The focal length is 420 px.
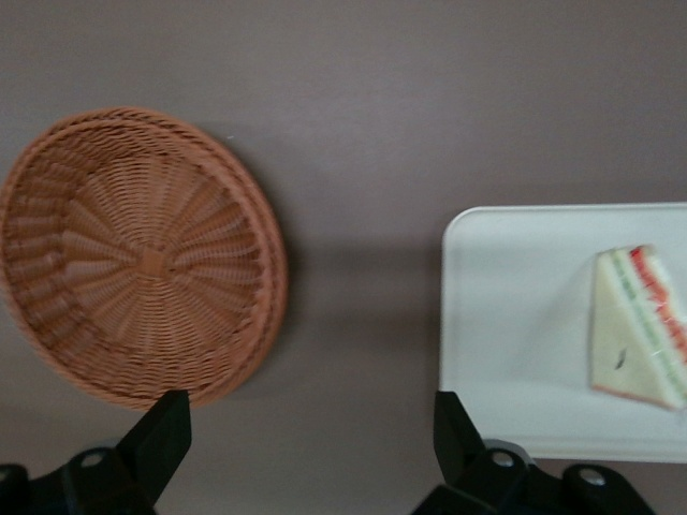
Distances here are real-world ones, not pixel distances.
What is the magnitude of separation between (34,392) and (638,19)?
0.731m

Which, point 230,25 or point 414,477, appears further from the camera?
point 414,477

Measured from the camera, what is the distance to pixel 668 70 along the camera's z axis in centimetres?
36.1

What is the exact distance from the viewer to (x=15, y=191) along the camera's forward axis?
38.4 centimetres

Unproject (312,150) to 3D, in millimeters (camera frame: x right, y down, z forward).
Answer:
(-32, -109, 403)

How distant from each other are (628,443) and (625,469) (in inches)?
1.27

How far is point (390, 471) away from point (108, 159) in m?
0.444

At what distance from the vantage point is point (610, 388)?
0.422 m

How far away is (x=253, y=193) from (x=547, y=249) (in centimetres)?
28.1

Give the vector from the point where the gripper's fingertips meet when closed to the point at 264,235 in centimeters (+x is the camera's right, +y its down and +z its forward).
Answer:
(-5.9, -7.6, 19.9)

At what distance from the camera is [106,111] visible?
35.6 cm

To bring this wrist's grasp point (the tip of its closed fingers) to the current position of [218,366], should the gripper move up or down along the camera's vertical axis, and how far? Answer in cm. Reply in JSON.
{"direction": "down", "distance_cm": 5.3}

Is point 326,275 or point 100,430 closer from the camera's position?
point 326,275

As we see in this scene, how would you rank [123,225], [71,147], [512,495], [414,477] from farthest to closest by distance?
[414,477]
[123,225]
[71,147]
[512,495]

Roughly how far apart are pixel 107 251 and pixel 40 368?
0.182 m

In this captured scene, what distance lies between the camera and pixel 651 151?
0.375m

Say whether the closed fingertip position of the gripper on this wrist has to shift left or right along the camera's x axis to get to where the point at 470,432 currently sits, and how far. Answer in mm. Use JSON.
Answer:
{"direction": "right", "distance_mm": 47}

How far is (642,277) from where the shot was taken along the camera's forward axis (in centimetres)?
39.4

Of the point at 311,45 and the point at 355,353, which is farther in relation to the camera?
the point at 355,353

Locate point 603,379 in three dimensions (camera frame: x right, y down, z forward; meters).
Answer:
(0.261, 0.118, 0.420)

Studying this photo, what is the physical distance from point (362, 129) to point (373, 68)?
55mm

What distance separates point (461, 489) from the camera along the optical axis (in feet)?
0.291

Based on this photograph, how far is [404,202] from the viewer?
40.5 centimetres

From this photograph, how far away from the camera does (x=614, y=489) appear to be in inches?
3.57

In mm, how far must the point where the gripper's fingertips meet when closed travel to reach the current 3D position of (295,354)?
292

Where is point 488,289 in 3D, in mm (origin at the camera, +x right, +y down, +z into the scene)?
(141, 26, 412)

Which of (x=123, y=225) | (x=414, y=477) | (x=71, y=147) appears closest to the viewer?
(x=71, y=147)
